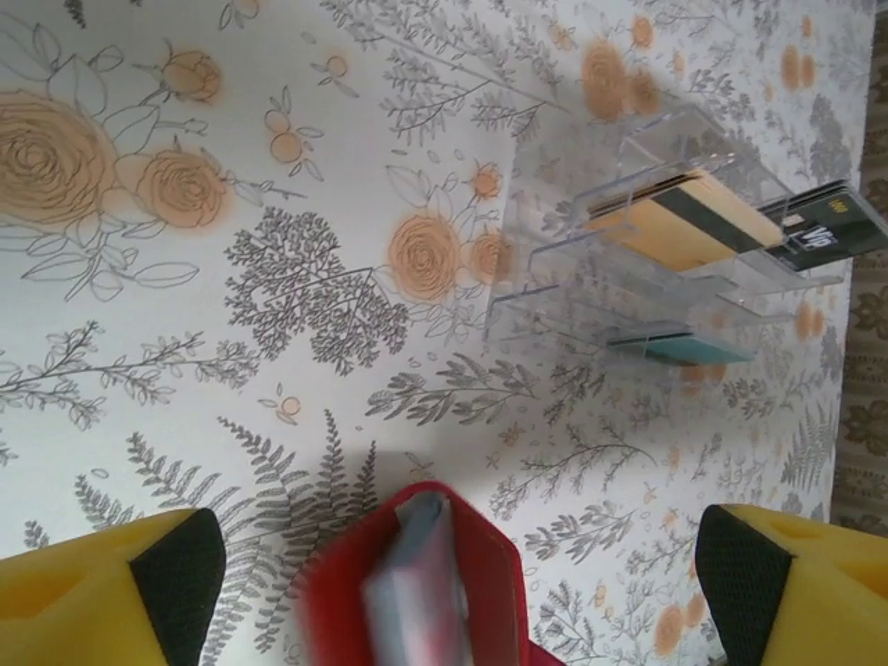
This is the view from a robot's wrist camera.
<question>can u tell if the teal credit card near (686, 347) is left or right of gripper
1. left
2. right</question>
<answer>2</answer>
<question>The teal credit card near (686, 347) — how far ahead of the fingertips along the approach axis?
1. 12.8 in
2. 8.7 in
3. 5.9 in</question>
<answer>2</answer>
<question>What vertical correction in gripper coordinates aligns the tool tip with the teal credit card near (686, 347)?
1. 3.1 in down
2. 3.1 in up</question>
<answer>1</answer>
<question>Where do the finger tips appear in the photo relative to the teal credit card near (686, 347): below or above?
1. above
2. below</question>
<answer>2</answer>
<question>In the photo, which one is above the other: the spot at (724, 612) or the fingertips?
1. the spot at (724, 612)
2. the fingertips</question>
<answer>2</answer>
